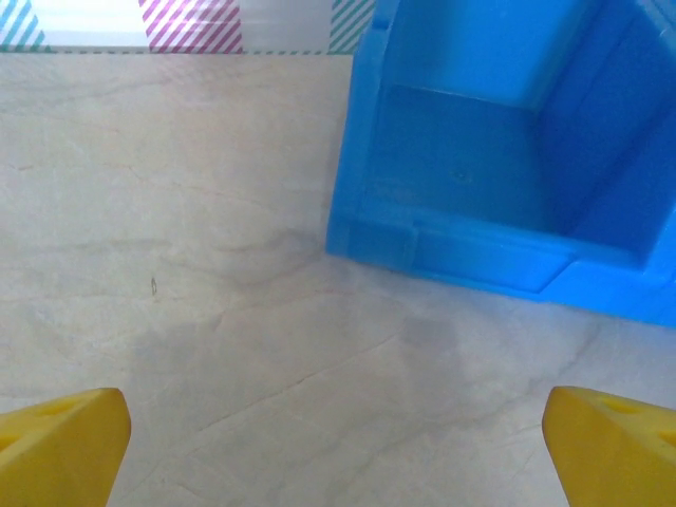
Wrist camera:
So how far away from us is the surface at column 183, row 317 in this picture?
0.210 metres

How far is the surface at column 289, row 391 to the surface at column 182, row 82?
0.282 metres

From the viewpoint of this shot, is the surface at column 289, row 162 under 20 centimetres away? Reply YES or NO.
NO

